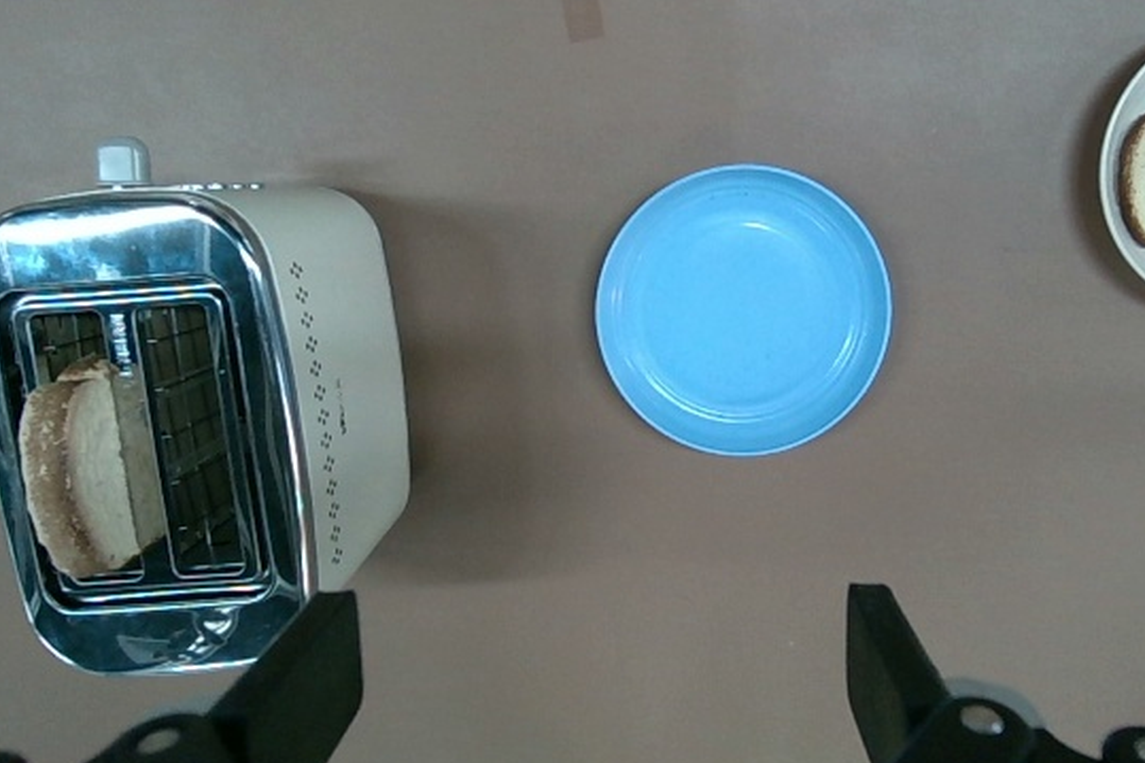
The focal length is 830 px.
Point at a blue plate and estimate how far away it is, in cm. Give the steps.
Location: (742, 283)
Edges: (597, 310), (891, 310)
Apparent span = 891 - 597 = 294 px
True span ≈ 20.0 cm
Depth = focal length · true span / apparent span = 830 · 20.0 / 294 = 56.5 cm
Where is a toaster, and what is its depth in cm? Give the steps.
Location: (236, 298)
Edges: (164, 186), (228, 664)
Apparent span = √((228 - 164)² + (664 - 186)²) = 482 px
True span ≈ 25.1 cm
Depth = focal length · true span / apparent span = 830 · 25.1 / 482 = 43.2 cm
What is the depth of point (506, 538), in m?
0.60
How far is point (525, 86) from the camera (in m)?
0.56
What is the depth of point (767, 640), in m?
0.61
